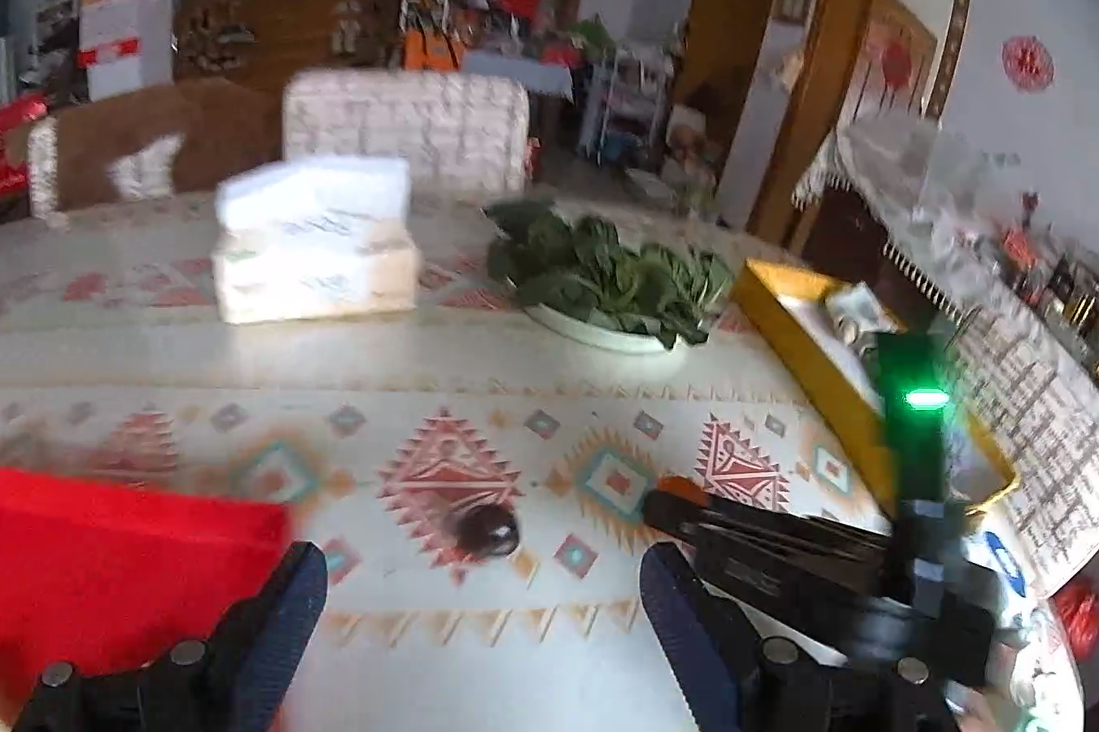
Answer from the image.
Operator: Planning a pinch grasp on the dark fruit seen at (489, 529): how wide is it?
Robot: ~2.7 cm
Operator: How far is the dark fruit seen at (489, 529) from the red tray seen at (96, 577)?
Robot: ~19.1 cm
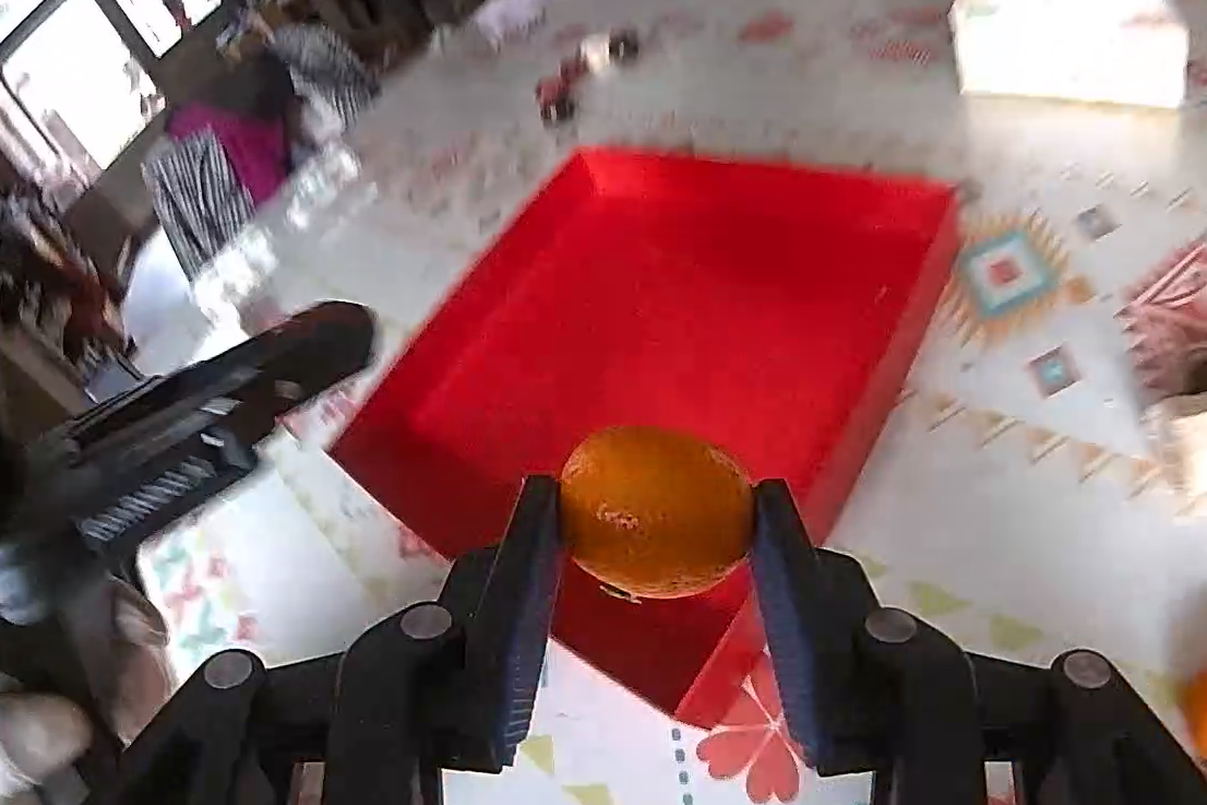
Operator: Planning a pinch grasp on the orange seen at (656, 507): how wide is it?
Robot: ~3.3 cm
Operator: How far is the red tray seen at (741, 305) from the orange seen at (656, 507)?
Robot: ~20.8 cm
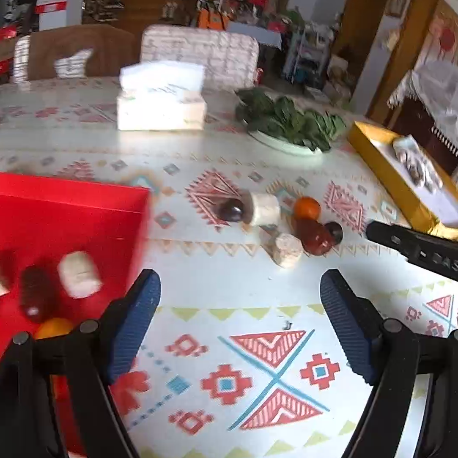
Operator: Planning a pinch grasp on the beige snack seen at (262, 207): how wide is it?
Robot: ~3.8 cm
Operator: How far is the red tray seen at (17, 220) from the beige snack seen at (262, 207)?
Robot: ~27.1 cm
